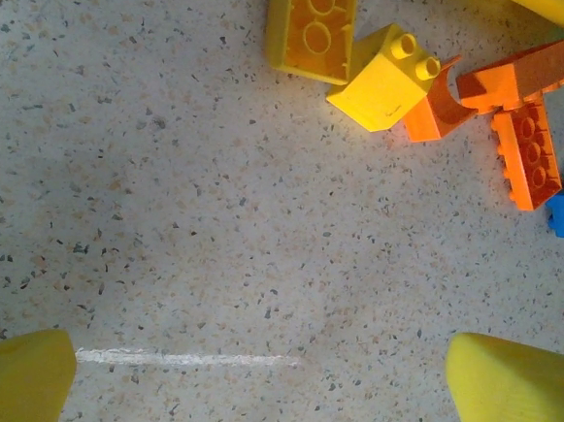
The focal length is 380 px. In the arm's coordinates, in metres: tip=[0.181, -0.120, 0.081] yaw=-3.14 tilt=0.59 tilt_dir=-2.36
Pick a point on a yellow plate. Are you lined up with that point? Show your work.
Yellow plate: pixel (314, 23)
Where the gripper would land: (184, 282)
Offset right in the picture ~ 0.047 m
Offset up in the picture ~ 0.105 m
Picture right, in the arm's axes = (cos(yaw), sin(yaw)) = (cos(-3.14), sin(-3.14)) = (-1.000, -0.002)
Picture up, in the arm's axes = (-sin(yaw), cos(yaw)) = (0.002, -1.000)
Move = offset right * picture right + offset up * picture up = 0.047 * (-1.000, -0.002) + 0.105 * (0.002, -1.000) = (-0.047, -0.105) m
Target = tip + move = (0.181, -0.120) + (-0.047, -0.105) = (0.134, -0.225) m
Length of the move = sqrt((-0.047)**2 + (-0.105)**2) = 0.115 m
Lined up (within 0.02 m)? 0.115 >= 0.02, so no
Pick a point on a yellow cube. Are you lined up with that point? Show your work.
Yellow cube: pixel (384, 75)
Where the gripper would land: (184, 282)
Offset right in the picture ~ 0.081 m
Offset up in the picture ~ 0.088 m
Picture right, in the arm's axes = (cos(yaw), sin(yaw)) = (cos(-3.14), sin(-3.14)) = (-1.000, -0.002)
Picture up, in the arm's axes = (-sin(yaw), cos(yaw)) = (0.002, -1.000)
Move = offset right * picture right + offset up * picture up = 0.081 * (-1.000, -0.002) + 0.088 * (0.002, -1.000) = (-0.081, -0.088) m
Target = tip + move = (0.181, -0.120) + (-0.081, -0.088) = (0.100, -0.208) m
Length of the move = sqrt((-0.081)**2 + (-0.088)**2) = 0.120 m
Lined up (within 0.02 m)? 0.120 >= 0.02, so no
